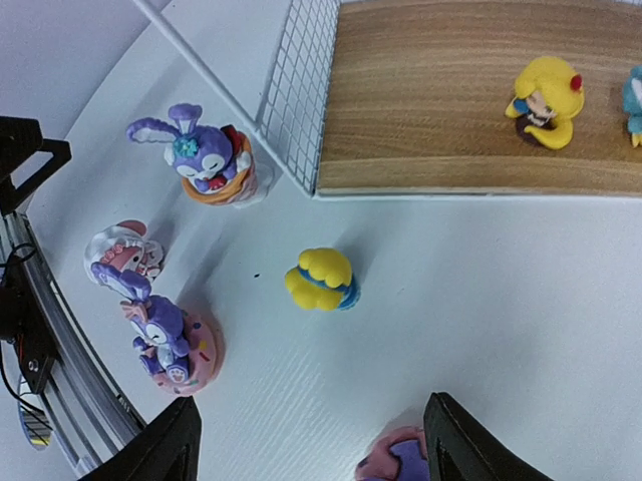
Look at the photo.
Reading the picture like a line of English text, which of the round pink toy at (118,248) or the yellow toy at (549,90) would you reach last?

the yellow toy

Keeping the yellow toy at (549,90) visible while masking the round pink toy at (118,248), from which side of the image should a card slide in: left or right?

left

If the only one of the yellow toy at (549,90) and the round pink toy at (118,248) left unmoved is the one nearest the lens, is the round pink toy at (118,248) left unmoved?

no

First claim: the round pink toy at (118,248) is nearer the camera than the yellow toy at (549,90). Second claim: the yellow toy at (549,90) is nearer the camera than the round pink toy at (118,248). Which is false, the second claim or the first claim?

the first claim

